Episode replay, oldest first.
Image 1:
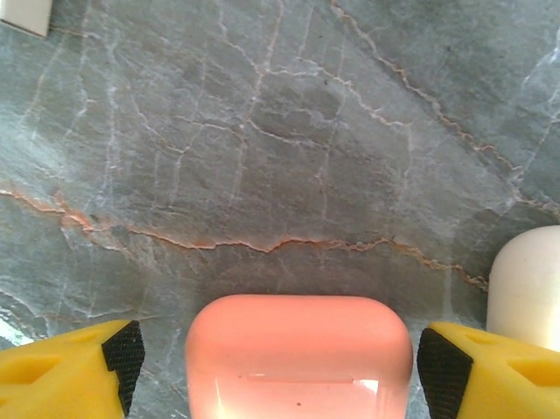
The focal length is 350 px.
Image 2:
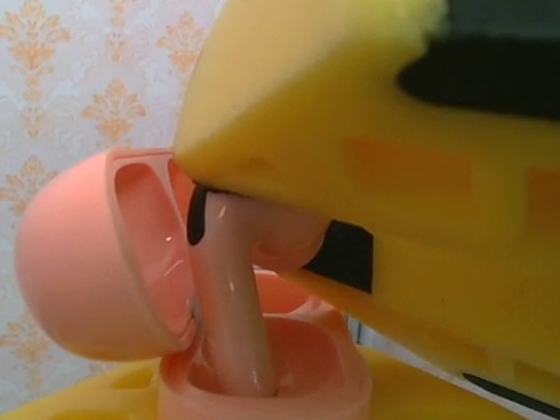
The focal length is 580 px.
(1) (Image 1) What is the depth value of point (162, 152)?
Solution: approx. 9.3cm
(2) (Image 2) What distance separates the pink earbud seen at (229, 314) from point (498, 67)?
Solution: approx. 4.0cm
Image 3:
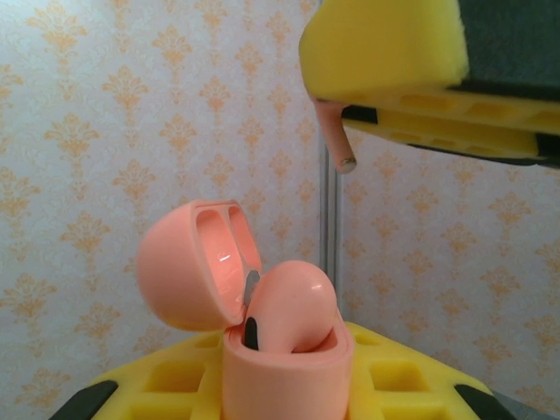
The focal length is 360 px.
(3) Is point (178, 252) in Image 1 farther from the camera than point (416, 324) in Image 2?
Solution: yes
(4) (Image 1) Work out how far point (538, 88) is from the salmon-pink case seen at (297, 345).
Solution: approx. 8.9cm
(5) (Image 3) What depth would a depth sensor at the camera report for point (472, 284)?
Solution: approx. 61.7cm
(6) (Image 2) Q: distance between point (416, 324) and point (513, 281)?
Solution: approx. 1.4cm
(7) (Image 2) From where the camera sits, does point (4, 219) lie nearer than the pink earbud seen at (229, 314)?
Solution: no
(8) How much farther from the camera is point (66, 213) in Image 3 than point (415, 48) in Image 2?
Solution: 40.6cm
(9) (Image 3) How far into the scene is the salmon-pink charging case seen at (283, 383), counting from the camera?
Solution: approx. 4.8cm
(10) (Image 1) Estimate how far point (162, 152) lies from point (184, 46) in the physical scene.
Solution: approx. 2.8cm
